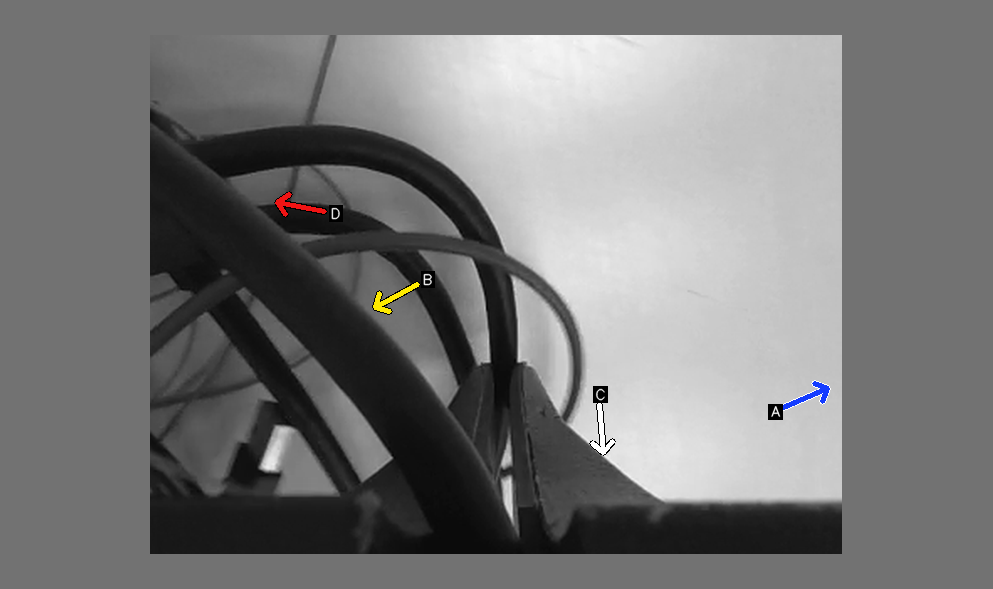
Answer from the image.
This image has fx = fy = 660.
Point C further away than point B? yes
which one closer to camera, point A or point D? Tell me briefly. The nearer to the camera, of point A and point D, is point D.
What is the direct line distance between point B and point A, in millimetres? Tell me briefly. The straight-line distance between point B and point A is 137 millimeters.
